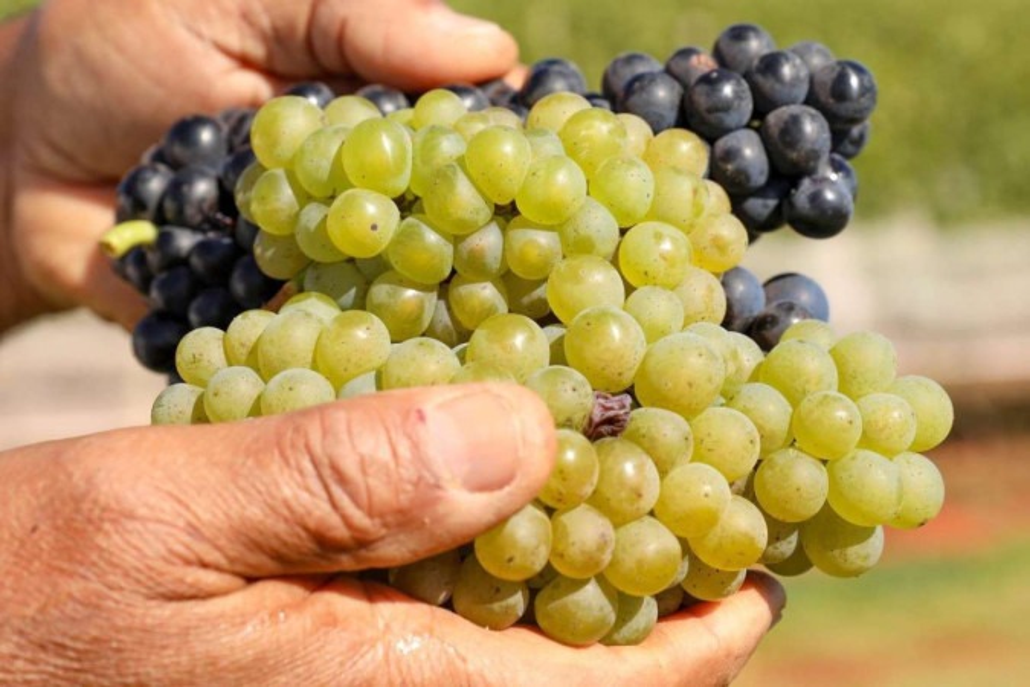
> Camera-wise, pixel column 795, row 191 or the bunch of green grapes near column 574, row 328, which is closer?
bunch of green grapes near column 574, row 328
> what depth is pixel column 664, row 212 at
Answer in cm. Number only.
36.6
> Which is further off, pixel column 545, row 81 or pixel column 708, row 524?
pixel column 545, row 81
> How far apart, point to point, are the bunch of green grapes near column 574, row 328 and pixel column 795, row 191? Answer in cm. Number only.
7.7
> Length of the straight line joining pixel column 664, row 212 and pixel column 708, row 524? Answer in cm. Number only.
6.1
